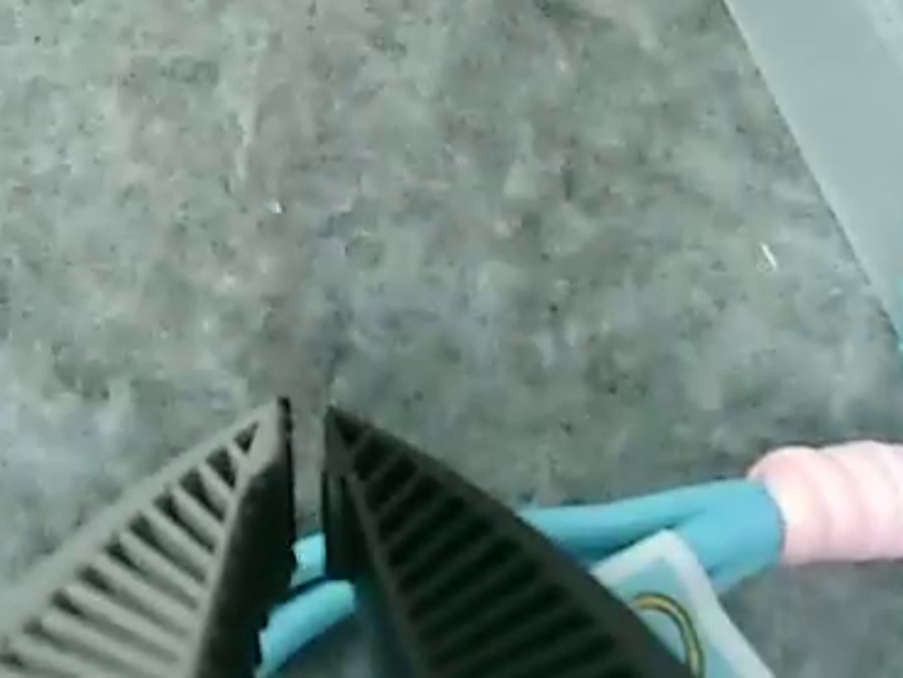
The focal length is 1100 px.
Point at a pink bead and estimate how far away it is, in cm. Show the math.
Location: (879, 500)
Edge pixels: (871, 441), (876, 558)
Size in the image = √((876 - 871)² + (558 - 441)²) = 117 px
Actual size ≈ 1.5 cm
Depth = focal length · actual size / size in the image = 1100 · 1.5 / 117 = 14.1 cm
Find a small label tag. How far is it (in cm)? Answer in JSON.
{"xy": [669, 596], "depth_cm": 12.3}
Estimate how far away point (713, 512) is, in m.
0.135
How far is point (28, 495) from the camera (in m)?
0.143
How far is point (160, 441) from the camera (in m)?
0.146
